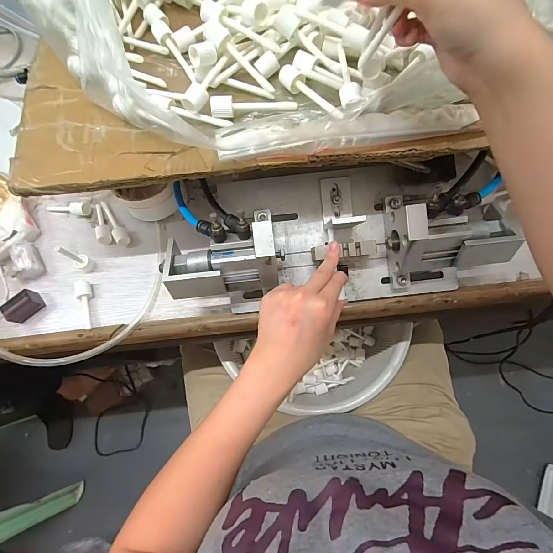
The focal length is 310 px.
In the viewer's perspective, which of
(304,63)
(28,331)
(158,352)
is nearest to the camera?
(304,63)

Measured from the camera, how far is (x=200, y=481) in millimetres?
265

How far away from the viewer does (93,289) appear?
16.56 inches

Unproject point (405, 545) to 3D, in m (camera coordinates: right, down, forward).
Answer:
(0.074, 0.156, 0.182)

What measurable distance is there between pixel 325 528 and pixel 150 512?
0.501 ft

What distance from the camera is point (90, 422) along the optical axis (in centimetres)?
103.0

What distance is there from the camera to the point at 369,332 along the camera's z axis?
2.161 feet

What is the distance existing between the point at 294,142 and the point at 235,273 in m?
0.144

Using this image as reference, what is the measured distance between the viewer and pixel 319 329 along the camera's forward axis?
11.21 inches

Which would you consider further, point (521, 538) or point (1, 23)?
point (1, 23)

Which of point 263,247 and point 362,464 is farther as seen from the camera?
point 263,247

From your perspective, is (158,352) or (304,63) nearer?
(304,63)

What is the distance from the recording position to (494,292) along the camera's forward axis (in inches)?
15.56

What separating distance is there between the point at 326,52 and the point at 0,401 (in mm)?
1376

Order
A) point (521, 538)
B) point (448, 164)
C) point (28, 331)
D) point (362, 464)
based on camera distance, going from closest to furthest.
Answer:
point (521, 538) < point (362, 464) < point (448, 164) < point (28, 331)

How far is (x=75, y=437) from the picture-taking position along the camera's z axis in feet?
3.366

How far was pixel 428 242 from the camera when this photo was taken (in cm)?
32.6

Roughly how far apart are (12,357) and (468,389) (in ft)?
3.806

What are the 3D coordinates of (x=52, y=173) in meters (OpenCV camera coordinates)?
(-0.222, -0.102, 0.312)

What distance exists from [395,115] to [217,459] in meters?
0.345

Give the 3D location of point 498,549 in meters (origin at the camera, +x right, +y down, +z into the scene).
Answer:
(0.127, 0.156, 0.180)

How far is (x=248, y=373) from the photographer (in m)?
0.292

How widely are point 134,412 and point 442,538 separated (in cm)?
106.0
